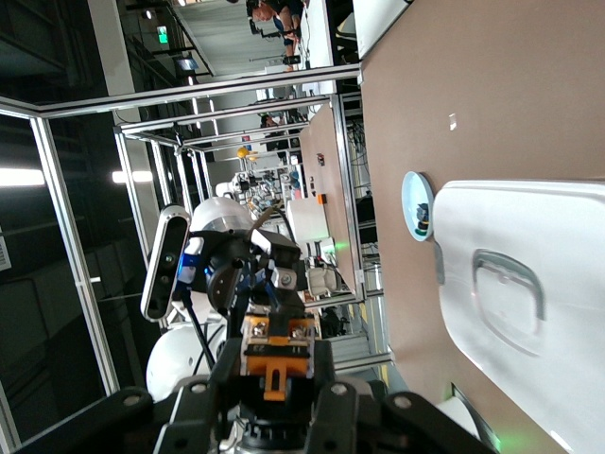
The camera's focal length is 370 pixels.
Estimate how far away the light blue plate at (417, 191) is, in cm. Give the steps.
True size ≈ 17.5 cm
Opposite edges: (417, 173), (417, 240)
Size in the image = 240 - 173 = 67 px
Depth = focal length * true size / size in the image = 370 * 17.5 / 67 = 96.6 cm
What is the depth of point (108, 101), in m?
1.250
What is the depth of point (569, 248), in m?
0.280
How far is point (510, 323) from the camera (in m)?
0.375
